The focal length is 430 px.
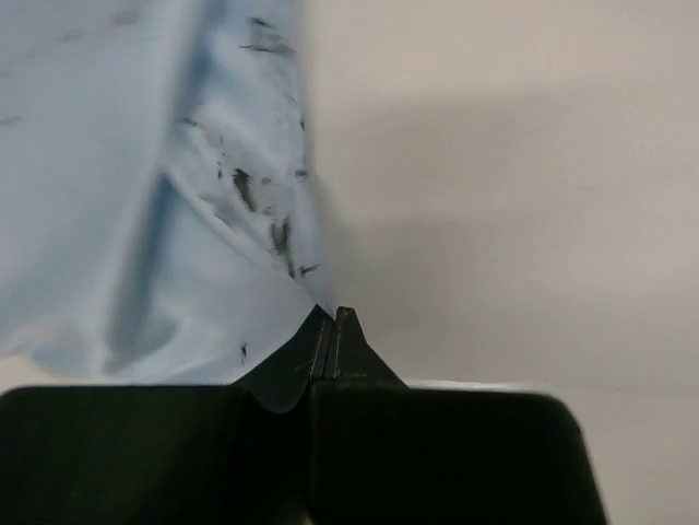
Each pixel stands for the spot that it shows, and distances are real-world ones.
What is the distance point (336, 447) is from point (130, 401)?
1.7 cm

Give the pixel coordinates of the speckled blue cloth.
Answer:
(217, 197)

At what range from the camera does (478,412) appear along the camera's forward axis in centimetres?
3.3

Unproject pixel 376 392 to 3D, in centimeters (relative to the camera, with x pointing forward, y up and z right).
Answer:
(3.5, -1.0, 0.2)

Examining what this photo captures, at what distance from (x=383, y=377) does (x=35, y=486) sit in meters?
0.062

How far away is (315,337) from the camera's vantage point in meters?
0.111

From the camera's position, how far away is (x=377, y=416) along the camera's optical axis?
0.108ft

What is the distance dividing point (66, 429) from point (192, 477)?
0.011 m

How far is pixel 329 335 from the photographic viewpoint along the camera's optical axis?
4.43 inches

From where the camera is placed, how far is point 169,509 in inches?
1.13

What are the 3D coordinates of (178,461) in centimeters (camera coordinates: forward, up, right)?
(3.1, -1.4, -1.2)

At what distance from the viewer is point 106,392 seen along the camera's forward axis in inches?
1.34

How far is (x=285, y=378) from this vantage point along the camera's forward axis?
0.274 ft

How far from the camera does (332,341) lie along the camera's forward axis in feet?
0.353
